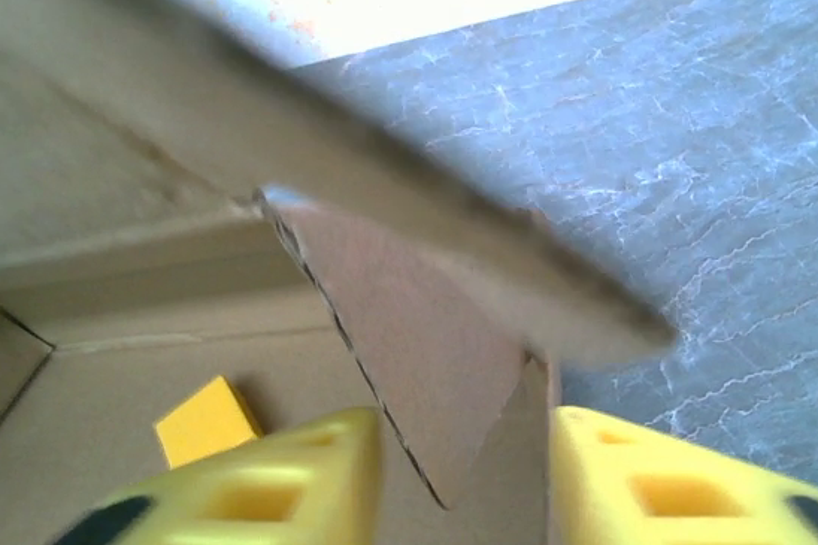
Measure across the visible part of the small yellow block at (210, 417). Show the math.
Physical size ≈ 3.5 cm
Endpoints: (159, 440), (243, 404)
Apparent size = √((243 − 159)² + (440 − 404)²) = 91 px
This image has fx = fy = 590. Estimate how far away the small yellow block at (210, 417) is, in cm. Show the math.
Distance = focal length × physical size ÷ apparent size = 590 × 3.5 ÷ 91 = 22.7 cm
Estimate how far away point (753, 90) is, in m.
0.310
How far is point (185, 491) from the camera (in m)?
0.066
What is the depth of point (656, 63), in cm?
35.2
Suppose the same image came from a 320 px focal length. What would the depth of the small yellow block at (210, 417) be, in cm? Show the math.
Distance = focal length × physical size ÷ apparent size = 320 × 3.5 ÷ 91 = 12.3 cm
